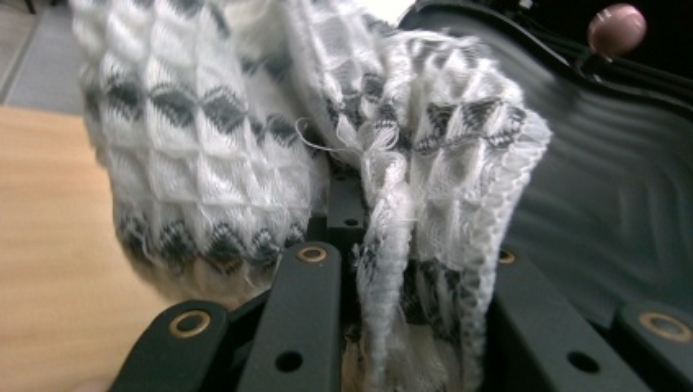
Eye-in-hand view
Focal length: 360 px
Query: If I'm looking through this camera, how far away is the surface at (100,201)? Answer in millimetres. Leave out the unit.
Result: 260
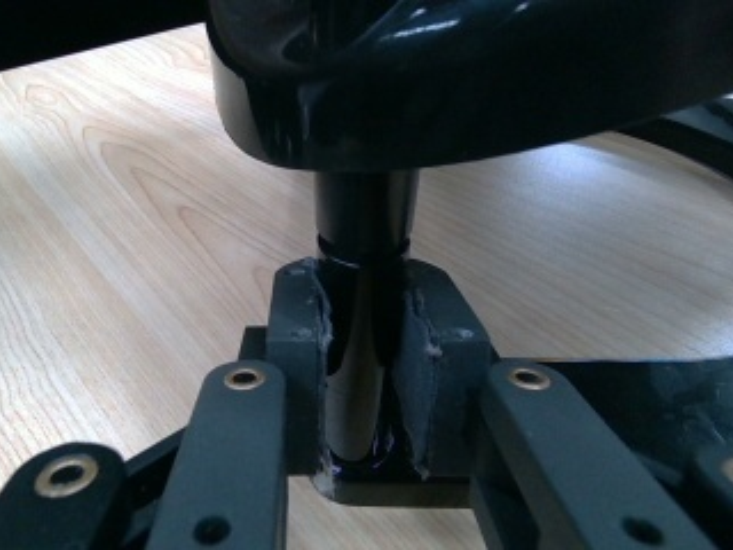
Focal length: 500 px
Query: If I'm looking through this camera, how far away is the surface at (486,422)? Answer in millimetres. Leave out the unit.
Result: 74
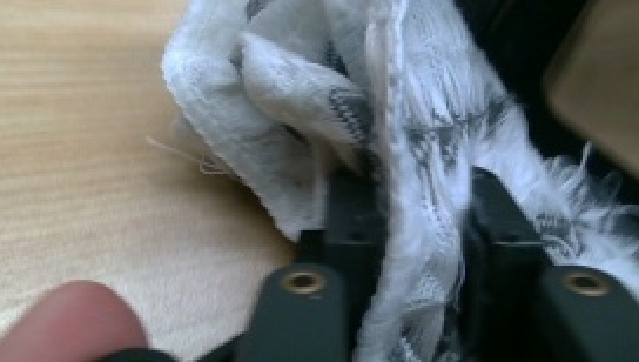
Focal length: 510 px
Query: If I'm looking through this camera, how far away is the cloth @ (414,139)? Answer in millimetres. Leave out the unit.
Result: 91
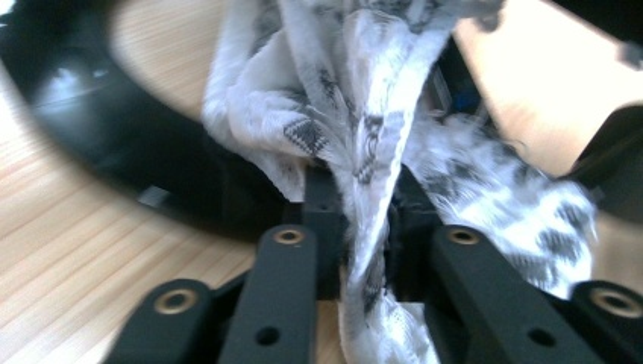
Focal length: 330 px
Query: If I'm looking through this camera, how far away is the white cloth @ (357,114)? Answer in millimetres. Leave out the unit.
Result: 88
